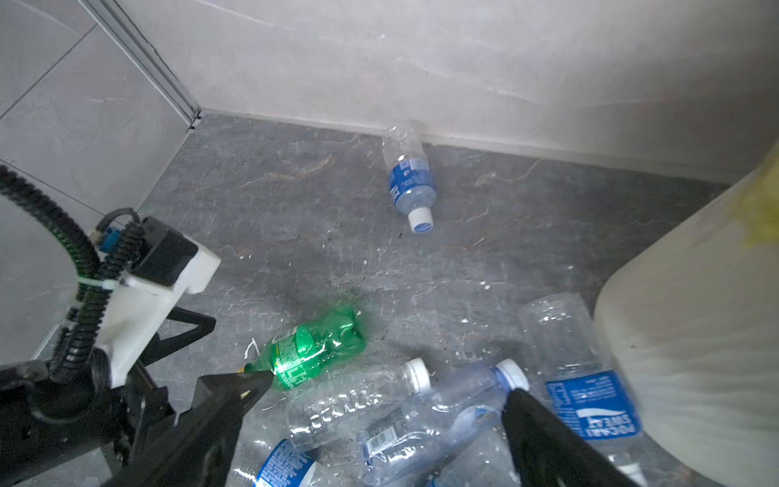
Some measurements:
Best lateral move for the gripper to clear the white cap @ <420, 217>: left.
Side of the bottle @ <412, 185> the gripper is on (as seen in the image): left
